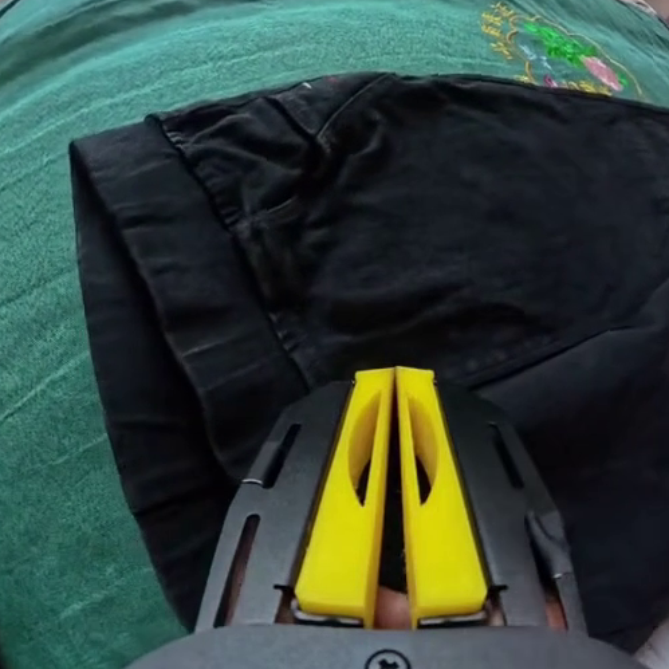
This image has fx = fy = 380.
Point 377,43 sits 13.4 inches from the camera.
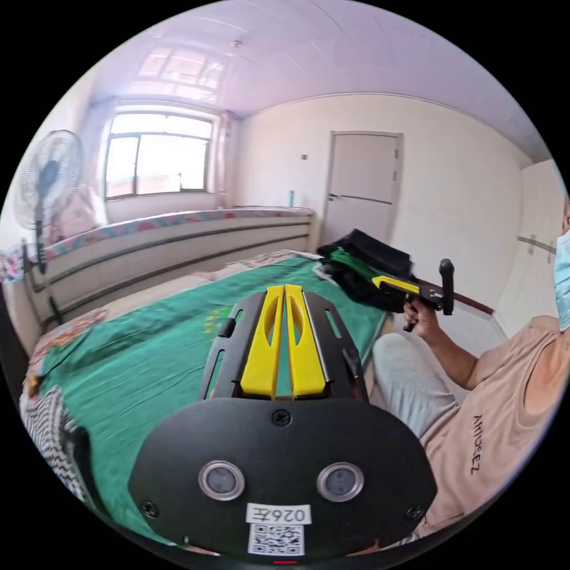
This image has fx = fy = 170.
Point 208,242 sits 69.8 inches from the camera.
